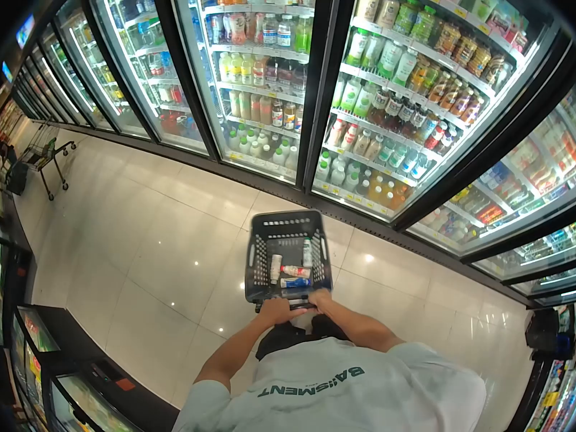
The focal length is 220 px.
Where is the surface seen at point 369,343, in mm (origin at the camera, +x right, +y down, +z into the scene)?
(189, 294, 426)

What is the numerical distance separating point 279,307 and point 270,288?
2.905 ft

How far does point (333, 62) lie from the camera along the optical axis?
1.864 ft

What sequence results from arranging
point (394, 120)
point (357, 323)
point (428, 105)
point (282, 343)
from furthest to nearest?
point (394, 120)
point (428, 105)
point (282, 343)
point (357, 323)

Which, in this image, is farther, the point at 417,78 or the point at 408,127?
the point at 408,127

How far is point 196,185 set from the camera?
6.511 feet

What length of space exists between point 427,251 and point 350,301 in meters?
0.823

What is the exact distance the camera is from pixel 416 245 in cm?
163.9

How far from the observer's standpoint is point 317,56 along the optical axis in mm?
613

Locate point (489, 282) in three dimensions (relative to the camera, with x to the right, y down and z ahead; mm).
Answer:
(2016, 618, 1442)

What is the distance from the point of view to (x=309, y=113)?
86.9 centimetres

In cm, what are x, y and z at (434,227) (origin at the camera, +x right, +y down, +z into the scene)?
(111.4, 7.1, 141.9)

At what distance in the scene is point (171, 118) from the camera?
1.575 metres

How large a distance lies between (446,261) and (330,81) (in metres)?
1.824

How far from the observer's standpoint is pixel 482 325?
157.2 cm

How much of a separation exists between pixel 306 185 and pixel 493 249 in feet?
5.372

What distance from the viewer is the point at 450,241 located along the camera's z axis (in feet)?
4.557

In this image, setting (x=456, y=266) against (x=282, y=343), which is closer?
(x=282, y=343)

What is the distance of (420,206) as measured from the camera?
1.149 metres

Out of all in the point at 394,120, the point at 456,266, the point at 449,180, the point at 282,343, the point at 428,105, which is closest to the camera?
the point at 282,343

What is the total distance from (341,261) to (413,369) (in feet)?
5.017

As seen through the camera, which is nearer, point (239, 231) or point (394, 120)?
point (394, 120)

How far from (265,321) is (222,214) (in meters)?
1.369
